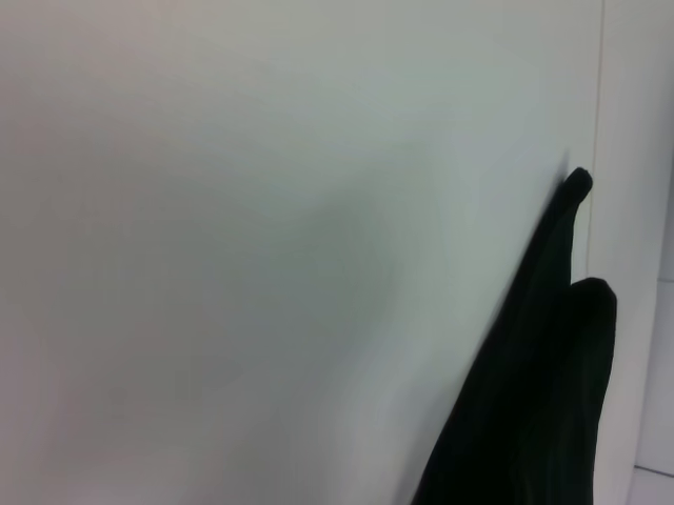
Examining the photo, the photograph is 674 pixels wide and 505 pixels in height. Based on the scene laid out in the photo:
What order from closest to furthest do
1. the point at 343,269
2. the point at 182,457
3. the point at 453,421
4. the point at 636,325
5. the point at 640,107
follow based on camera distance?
1. the point at 182,457
2. the point at 343,269
3. the point at 453,421
4. the point at 640,107
5. the point at 636,325

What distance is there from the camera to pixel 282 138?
106 mm

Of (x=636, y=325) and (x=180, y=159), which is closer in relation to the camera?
(x=180, y=159)

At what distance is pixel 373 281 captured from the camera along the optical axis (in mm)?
144

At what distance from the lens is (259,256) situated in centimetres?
10.5

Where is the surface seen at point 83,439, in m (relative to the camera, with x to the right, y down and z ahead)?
(-0.030, 0.022, 0.078)

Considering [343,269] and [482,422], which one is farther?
[482,422]

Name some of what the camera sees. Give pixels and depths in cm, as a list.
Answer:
- shirt [531, 401]: 25.4 cm

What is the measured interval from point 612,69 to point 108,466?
394 mm

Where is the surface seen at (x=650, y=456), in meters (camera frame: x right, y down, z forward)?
(0.569, 0.355, 1.150)

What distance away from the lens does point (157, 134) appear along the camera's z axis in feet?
0.269

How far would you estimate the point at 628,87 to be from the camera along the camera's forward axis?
1.503 feet

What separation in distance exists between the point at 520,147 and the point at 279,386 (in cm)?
16.0

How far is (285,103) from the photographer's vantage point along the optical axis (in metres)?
0.105

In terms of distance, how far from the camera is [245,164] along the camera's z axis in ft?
0.322

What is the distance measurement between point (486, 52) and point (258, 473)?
0.452 feet

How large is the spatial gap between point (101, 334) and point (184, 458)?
0.027m

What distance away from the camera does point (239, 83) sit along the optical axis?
95 millimetres
